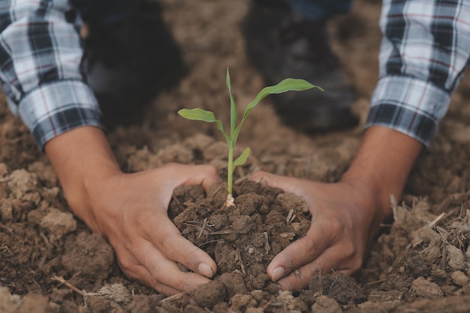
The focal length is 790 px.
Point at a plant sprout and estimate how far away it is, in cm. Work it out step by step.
Pixel: (233, 119)
Edge pixels: (224, 136), (298, 79)
Size in pixels = √((298 − 224)² + (136 − 79)²) = 93 px
True size ≈ 10.7 cm
Distance = focal length × true size / size in pixels = 790 × 10.7 / 93 = 90.9 cm
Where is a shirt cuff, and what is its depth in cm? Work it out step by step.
Pixel: (58, 109)
Edge pixels: (22, 118), (96, 100)
Size in pixels = √((96 − 22)² + (118 − 100)²) = 76 px
True size ≈ 10.3 cm
Distance = focal length × true size / size in pixels = 790 × 10.3 / 76 = 107.1 cm
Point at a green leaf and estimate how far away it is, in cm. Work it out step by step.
Pixel: (275, 90)
Edge pixels: (231, 134), (304, 79)
Size in pixels = √((304 − 231)² + (134 − 79)²) = 91 px
True size ≈ 10.3 cm
Distance = focal length × true size / size in pixels = 790 × 10.3 / 91 = 89.4 cm
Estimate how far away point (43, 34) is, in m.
1.060
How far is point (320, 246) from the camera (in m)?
0.932
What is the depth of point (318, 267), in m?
0.925
